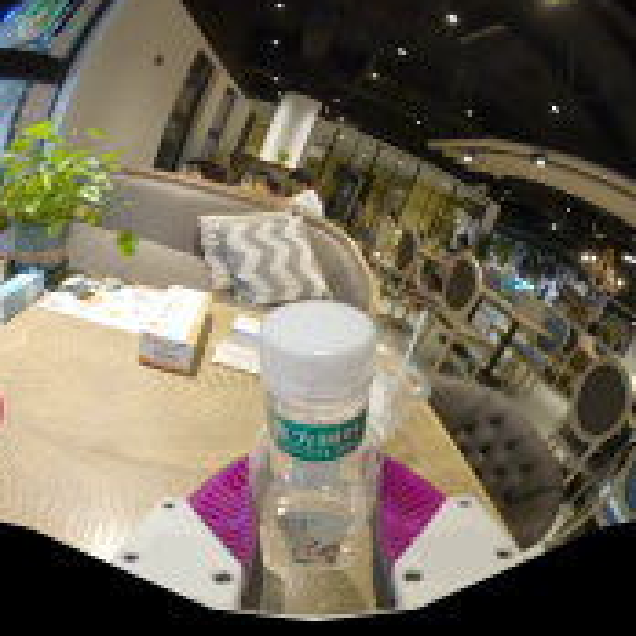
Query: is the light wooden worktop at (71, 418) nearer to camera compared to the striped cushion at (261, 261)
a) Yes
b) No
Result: a
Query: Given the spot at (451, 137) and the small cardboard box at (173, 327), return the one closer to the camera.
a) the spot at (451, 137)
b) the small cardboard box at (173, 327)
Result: b
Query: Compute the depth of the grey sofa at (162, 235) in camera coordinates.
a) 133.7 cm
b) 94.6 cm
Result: a
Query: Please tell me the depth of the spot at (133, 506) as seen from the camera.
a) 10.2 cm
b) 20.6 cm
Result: b
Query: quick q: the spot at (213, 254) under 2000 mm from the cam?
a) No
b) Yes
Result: b
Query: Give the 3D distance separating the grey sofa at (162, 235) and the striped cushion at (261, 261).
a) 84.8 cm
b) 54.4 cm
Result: b
